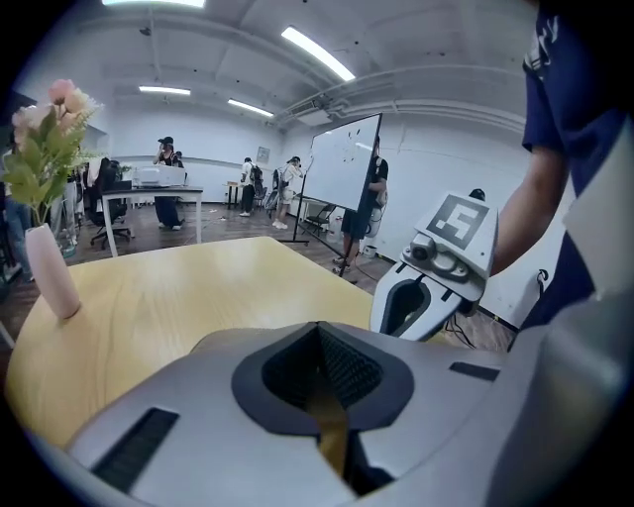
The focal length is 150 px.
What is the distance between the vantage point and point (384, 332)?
14.1cm

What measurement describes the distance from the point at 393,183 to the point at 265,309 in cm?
327.5

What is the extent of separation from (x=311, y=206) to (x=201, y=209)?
321.0 cm

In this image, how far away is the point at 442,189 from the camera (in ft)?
6.704

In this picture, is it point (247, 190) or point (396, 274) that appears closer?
point (396, 274)

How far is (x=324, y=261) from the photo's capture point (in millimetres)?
2304

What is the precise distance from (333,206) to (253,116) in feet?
14.515

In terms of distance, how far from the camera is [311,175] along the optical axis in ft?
6.558

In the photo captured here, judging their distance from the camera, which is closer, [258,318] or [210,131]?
[258,318]

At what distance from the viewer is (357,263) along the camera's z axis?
7.856 feet

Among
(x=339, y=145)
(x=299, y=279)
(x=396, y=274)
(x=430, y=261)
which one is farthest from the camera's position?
(x=339, y=145)

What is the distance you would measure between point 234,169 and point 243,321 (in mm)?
5945

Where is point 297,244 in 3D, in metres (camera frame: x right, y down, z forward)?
(-0.324, -0.125, 2.720)

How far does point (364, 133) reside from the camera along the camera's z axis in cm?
114.2

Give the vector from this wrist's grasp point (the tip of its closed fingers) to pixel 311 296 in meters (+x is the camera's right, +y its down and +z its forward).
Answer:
(-0.015, 0.029, 0.154)

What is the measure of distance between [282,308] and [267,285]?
0.063 metres

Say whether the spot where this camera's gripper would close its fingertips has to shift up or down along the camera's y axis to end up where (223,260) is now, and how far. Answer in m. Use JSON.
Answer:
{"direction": "up", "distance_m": 0.031}

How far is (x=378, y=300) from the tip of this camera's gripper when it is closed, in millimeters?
93

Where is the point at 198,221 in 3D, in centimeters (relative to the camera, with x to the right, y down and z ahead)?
(-142.0, -36.1, 153.9)

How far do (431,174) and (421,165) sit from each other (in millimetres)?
260

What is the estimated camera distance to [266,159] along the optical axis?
16.726ft

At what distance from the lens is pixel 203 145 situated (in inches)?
136.81

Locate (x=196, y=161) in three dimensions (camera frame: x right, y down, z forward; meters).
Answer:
(-3.776, -2.840, 3.606)

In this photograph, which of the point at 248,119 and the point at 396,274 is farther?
the point at 248,119

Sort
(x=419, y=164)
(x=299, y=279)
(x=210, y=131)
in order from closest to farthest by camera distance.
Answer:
(x=299, y=279)
(x=419, y=164)
(x=210, y=131)

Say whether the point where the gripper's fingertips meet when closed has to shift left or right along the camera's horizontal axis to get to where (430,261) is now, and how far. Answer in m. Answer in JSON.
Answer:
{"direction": "right", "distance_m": 0.121}

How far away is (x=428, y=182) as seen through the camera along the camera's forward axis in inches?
86.58
